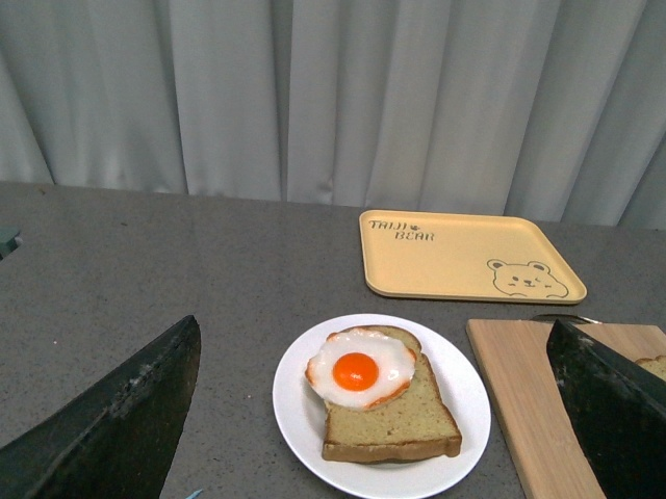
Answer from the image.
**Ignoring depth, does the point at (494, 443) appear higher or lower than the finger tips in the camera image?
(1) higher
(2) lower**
2

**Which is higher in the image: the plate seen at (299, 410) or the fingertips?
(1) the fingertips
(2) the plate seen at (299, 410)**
1

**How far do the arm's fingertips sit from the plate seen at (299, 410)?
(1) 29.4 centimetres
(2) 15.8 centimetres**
1

